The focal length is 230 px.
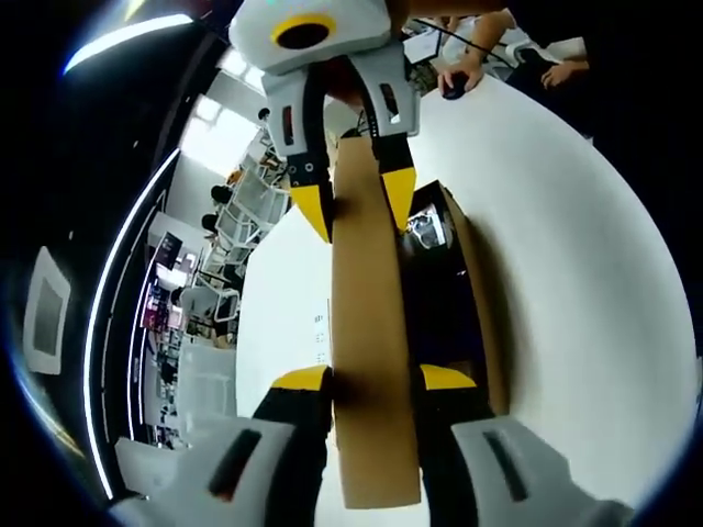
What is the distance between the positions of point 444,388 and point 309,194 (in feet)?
0.45

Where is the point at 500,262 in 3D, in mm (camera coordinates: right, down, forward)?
(171, -5, 263)

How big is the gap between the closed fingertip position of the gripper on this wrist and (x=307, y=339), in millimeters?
394

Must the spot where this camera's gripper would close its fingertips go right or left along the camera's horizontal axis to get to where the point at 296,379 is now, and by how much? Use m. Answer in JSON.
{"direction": "left", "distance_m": 0.030}

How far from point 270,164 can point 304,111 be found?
15.109 feet

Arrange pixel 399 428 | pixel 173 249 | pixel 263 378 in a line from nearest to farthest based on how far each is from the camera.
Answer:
pixel 399 428, pixel 263 378, pixel 173 249

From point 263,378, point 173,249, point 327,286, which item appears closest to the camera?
point 327,286

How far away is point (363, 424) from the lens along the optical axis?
100mm

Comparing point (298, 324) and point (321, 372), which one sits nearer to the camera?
point (321, 372)

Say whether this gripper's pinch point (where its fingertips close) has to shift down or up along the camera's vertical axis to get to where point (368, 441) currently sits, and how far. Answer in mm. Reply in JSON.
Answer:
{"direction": "down", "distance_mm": 40}

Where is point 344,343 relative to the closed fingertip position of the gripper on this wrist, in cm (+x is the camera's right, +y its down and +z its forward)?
(-1.0, -0.9, -0.3)

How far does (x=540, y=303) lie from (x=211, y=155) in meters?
5.63

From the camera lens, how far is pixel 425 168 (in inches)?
16.29

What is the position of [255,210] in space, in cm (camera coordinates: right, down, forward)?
(-96.6, -48.8, 179.3)

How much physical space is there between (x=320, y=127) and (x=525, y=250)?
26.6 centimetres

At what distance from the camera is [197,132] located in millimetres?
3250

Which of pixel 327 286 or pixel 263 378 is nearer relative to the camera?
pixel 327 286

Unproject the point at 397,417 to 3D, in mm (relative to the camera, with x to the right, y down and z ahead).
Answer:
(15, 78, 100)

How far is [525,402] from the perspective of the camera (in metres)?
0.18

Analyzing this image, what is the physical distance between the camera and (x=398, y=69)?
0.10m

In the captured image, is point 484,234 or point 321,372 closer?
point 321,372

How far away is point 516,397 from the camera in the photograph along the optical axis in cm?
18.9

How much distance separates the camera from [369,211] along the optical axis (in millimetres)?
161

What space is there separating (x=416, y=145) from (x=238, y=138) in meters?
4.88

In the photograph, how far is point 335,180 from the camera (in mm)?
182

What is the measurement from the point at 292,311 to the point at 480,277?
460 mm

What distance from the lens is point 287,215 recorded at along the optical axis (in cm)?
83.8
